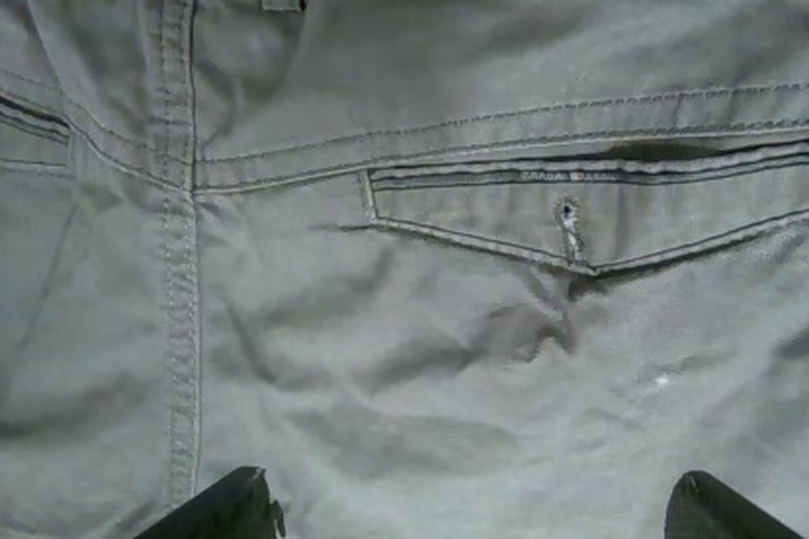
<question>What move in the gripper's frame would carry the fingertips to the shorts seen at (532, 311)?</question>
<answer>Right: 19 mm, down: 23 mm, forward: 103 mm</answer>
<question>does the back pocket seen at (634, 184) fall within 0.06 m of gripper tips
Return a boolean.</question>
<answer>False</answer>
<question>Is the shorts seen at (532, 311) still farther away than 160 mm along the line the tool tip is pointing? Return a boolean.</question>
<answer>False</answer>
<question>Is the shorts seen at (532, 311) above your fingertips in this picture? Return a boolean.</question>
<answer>True</answer>
